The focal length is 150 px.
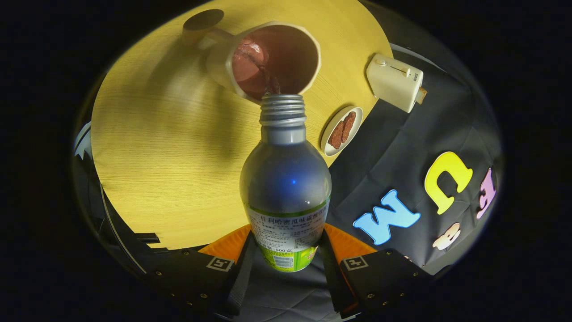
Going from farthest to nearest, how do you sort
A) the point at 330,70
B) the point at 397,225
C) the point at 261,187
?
the point at 397,225, the point at 330,70, the point at 261,187

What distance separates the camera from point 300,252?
4.16 inches

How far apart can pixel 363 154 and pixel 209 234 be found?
808mm

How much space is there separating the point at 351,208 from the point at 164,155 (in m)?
0.827

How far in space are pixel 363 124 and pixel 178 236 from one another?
0.977 m

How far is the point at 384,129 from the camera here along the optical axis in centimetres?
60.8

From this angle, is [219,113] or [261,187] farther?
[219,113]

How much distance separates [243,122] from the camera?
0.816 feet

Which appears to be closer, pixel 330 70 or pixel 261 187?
pixel 261 187

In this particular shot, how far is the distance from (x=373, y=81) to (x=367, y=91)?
85 mm

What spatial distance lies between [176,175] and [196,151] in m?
0.074

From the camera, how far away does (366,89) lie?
393 millimetres

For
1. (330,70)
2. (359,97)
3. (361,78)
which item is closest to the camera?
(330,70)

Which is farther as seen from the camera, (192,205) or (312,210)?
(192,205)

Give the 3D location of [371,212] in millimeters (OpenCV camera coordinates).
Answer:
(442, 280, 667)

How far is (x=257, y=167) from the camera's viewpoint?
8.1cm

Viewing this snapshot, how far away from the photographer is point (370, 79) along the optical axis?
330 millimetres

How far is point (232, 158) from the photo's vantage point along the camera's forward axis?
0.951ft

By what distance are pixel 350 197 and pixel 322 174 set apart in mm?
736

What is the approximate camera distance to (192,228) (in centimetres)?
35.3

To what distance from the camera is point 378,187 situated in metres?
0.647

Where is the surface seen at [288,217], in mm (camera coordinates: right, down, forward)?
(-1, 34, 82)

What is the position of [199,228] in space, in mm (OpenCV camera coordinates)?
(-300, 235, 376)
